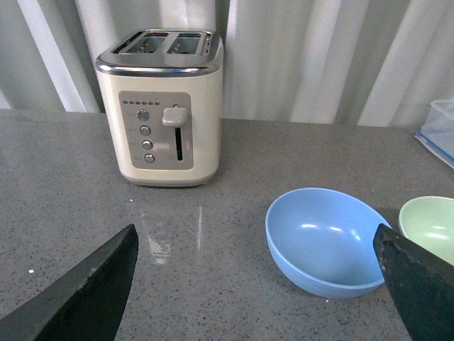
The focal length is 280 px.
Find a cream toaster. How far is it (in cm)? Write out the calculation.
Pixel: (159, 77)
Edge pixels: (105, 106), (221, 109)
Span in pixels = sqrt((221 - 105)^2 + (109 - 106)^2) = 116 px
Actual span ≈ 14.6 cm
Depth = focal length * actual span / span in pixels = 280 * 14.6 / 116 = 35.2 cm
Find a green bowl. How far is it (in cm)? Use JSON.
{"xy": [426, 217], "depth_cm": 34.5}
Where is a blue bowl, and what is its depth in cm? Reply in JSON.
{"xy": [320, 229], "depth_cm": 34.8}
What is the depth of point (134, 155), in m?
0.378
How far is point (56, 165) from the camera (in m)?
0.470
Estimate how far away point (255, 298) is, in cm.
28.7
